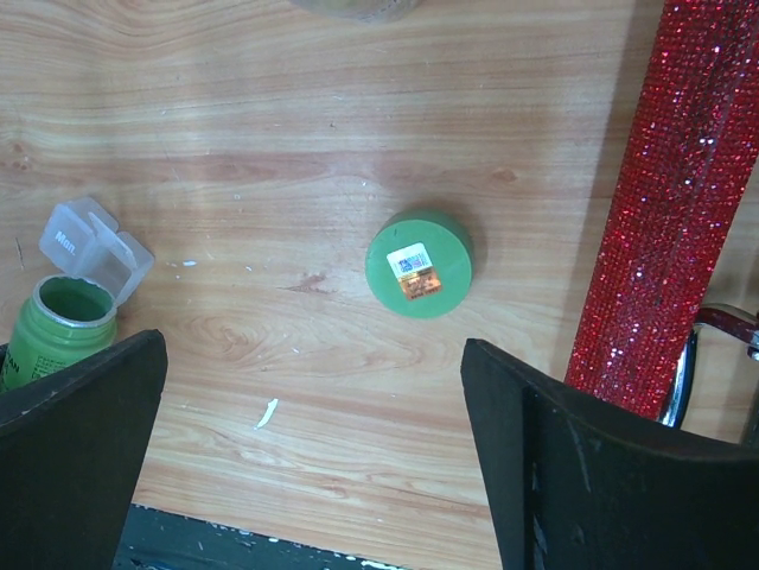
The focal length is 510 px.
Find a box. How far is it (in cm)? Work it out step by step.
Location: (95, 245)
Opposite edges: (52, 212), (135, 287)
Size in pixels = √((135 − 52)² + (287 − 212)²) = 112 px
Physical size ≈ 6.1 cm
Distance from the camera = focal length × physical size ÷ size in pixels = 510 × 6.1 ÷ 112 = 27.8 cm
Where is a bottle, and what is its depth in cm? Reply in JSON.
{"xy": [62, 325], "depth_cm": 25.4}
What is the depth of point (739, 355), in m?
0.220
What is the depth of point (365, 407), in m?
0.295
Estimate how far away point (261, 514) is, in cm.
36.2
